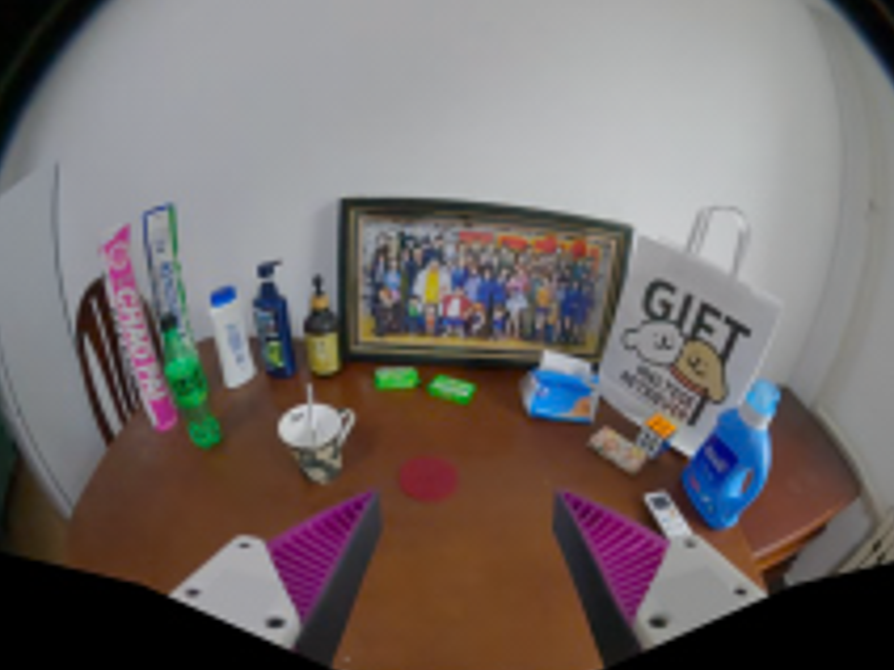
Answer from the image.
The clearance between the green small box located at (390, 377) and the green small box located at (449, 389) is 25 mm.
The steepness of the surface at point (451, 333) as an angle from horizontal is 80°.
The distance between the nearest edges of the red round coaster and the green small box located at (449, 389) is 146 mm.
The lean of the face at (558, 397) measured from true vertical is 19°.
